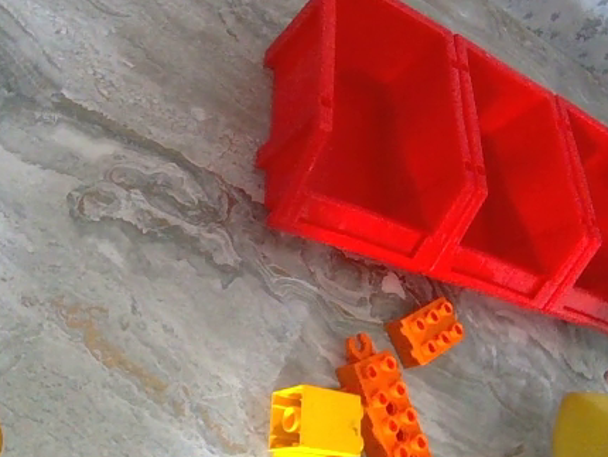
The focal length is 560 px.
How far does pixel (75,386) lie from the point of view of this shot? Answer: 25.5 centimetres
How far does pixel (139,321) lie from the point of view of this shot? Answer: 28.3 centimetres
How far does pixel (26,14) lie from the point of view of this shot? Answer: 30.9 centimetres
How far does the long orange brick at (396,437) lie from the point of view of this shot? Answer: 33.2 centimetres
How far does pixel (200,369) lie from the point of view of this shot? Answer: 29.3 centimetres
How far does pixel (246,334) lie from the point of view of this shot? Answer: 31.8 centimetres
